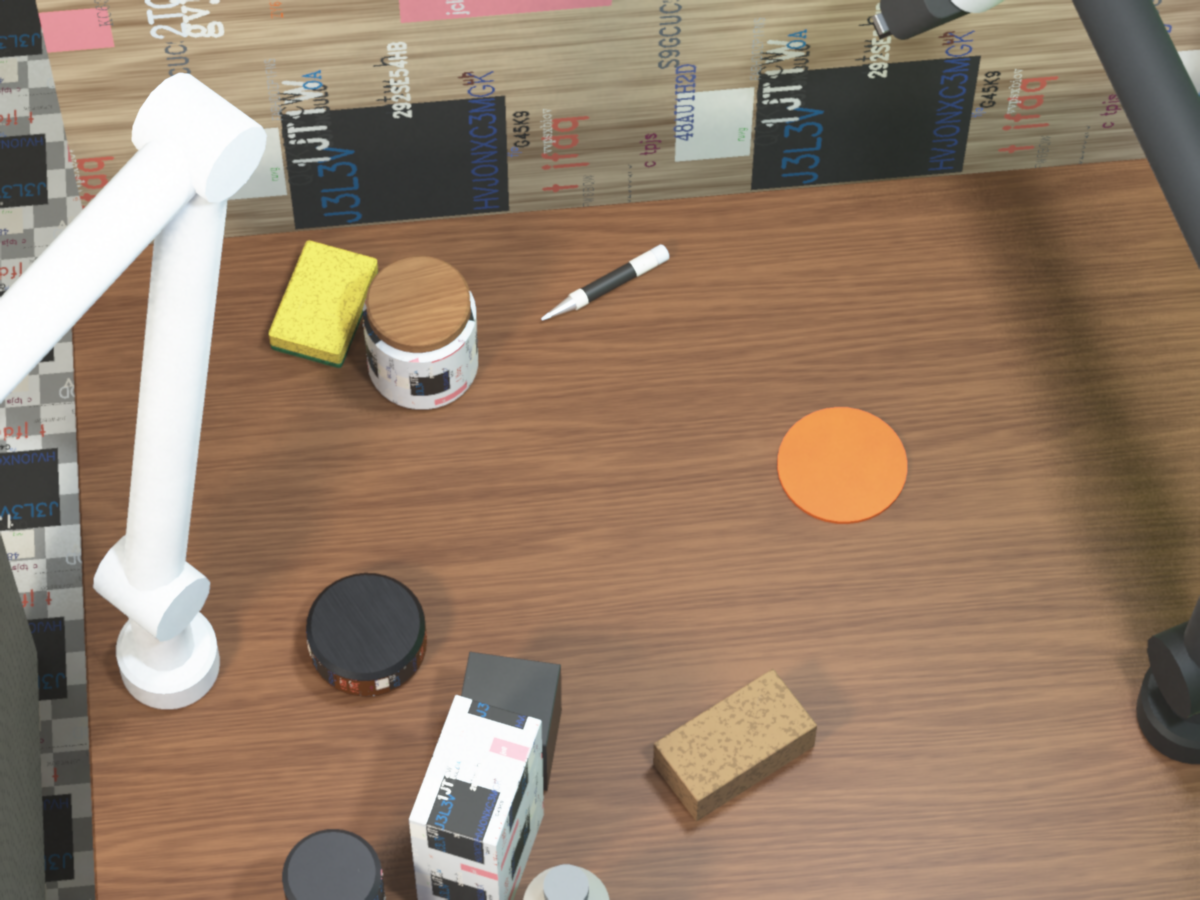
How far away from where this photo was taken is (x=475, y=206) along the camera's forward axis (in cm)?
319.8

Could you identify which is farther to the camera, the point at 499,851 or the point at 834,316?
the point at 834,316

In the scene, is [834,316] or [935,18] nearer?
[935,18]

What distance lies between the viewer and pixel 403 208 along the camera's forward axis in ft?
10.463

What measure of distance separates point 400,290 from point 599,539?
0.232m

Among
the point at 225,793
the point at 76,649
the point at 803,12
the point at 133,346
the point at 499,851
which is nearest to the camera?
the point at 499,851

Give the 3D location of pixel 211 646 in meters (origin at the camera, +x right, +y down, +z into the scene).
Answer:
(-0.275, 0.139, 2.649)

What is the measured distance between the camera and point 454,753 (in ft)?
8.110

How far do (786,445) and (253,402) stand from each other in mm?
396

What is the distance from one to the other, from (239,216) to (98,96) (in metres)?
0.219

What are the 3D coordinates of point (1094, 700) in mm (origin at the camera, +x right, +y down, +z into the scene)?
(352, 178, 2669)

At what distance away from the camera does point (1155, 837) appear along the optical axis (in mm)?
2619

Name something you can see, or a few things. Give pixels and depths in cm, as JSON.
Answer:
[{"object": "sponge", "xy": [323, 304], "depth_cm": 279.4}, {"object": "coaster", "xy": [842, 465], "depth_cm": 275.4}]

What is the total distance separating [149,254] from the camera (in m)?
2.843

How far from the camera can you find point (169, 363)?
235.2cm

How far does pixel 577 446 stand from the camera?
9.073 feet

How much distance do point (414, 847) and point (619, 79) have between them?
2.649 feet

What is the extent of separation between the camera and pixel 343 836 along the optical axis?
248.6cm
